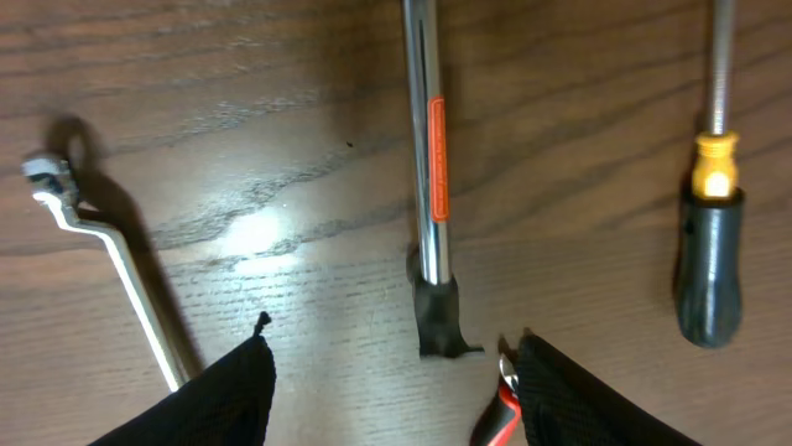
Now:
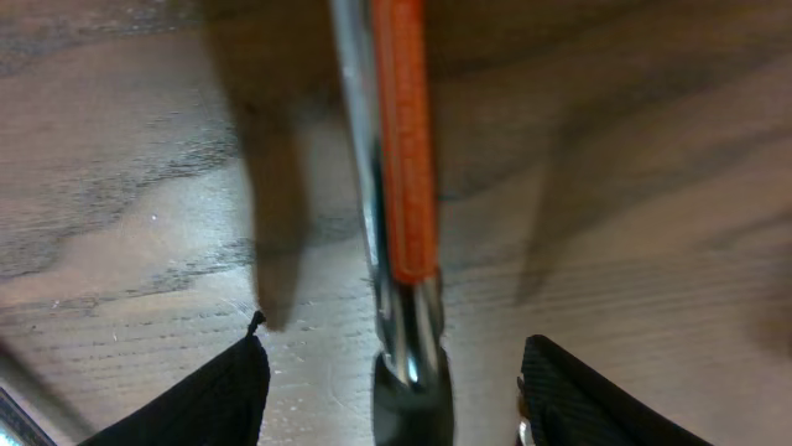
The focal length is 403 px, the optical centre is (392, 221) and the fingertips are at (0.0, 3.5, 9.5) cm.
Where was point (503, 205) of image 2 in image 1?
[482, 199]
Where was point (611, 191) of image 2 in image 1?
[542, 192]
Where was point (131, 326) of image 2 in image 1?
[252, 279]
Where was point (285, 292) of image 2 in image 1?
[351, 256]
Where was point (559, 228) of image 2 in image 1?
[514, 215]
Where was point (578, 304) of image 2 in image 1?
[531, 266]
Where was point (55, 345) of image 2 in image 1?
[201, 292]
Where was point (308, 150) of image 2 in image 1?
[377, 167]
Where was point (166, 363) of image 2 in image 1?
[267, 308]
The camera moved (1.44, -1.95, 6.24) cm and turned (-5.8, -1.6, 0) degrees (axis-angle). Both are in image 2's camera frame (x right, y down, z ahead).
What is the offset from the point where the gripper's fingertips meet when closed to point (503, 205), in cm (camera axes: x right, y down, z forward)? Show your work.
In image 1: (482, 199)
Lens distortion: small
Corrected for the turn = (482, 199) rotated by (5.8, 1.6, 0) degrees = (495, 157)
Shift in y = 157 − 205 = -48 px
Pixels from centre = 157 − 221 = -64 px
Depth = (focal length × move down − pixels from centre × move ahead) / shift = (403 × (-1.95) − (-64) × 6.24) / (-48) = (-785.85 − (-399.36)) / (-48) = -386.49 / (-48) = 8.1 cm
Right of the camera = (x − centre x) × depth / focal length = (503 − 392) × 8.1 / 403 = 2.2 cm
Down from the camera = (y − centre y) × depth / focal length = (205 − 221) × 8.1 / 403 = -0.3 cm
Offset = (right, down, depth) − fingertips = (2.2, -0.3, 8.1) − (0.0, 3.5, 9.5) = (2.2, -3.8, -1.4) cm
If I closed now, would that point be between the fingertips? no
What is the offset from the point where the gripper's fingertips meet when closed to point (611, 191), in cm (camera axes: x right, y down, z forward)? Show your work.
In image 1: (542, 192)
Lens distortion: small
Corrected for the turn = (542, 192) rotated by (5.8, 1.6, 0) degrees = (557, 150)
Shift in x = 557 − 611 = -54 px
Pixels from centre = 557 − 392 = 165 px
Depth = (focal length × move right − pixels from centre × move ahead) / shift = (403 × 1.44 − 165 × 6.24) / (-54) = (580.32 − 1029.6) / (-54) = -449.28 / (-54) = 8.3 cm
Right of the camera = (x − centre x) × depth / focal length = (611 − 392) × 8.3 / 403 = 4.5 cm
Down from the camera = (y − centre y) × depth / focal length = (191 − 221) × 8.3 / 403 = -0.6 cm
Offset = (right, down, depth) − fingertips = (4.5, -0.6, 8.3) − (0.0, 3.5, 9.5) = (4.5, -4.1, -1.2) cm
If I closed now, would that point be between the fingertips? no
